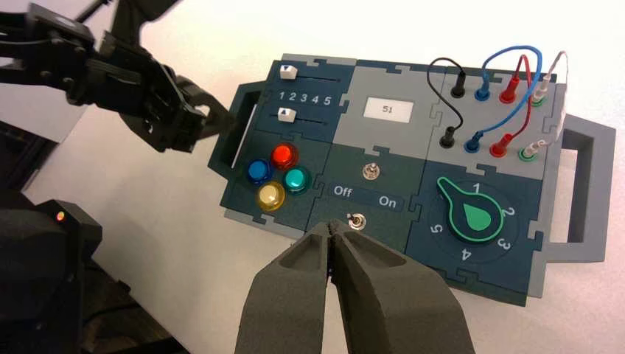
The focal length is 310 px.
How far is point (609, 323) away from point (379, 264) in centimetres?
35.1

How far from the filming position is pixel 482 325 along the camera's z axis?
12.70 inches

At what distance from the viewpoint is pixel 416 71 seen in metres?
0.344

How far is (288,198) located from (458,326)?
0.910 feet

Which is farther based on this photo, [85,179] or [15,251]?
[85,179]

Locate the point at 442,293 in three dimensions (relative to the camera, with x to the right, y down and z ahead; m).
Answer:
(0.032, 0.027, 0.074)

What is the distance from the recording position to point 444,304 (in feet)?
0.233

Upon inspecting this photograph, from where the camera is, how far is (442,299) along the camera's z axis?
0.236 ft

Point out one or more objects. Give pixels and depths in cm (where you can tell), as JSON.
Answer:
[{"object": "bottom switch", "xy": [356, 220]}, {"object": "green pointer knob", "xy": [472, 214], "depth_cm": 26.3}]

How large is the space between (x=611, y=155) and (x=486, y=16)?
0.262 meters

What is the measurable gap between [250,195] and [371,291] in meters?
0.291

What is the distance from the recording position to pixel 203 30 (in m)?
0.597

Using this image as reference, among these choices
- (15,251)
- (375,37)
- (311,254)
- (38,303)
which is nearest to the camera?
(311,254)

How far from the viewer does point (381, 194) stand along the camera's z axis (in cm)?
31.3

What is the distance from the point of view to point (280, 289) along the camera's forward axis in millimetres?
77

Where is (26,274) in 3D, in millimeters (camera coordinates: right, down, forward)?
(-300, 102, 331)

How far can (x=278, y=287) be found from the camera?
7.7 cm

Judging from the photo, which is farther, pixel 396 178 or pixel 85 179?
pixel 85 179
